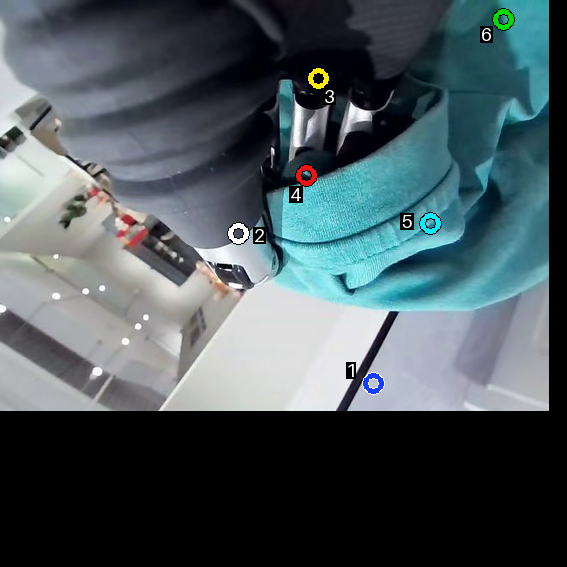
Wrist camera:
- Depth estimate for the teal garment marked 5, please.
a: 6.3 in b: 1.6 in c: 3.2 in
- c
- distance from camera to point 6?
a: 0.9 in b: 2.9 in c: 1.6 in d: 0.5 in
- b
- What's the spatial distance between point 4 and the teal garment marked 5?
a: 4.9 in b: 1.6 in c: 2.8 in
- b
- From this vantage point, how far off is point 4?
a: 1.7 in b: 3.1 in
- b
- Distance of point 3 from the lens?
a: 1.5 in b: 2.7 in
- b
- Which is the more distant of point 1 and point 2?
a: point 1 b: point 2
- a
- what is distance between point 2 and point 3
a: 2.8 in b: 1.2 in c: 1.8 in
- c
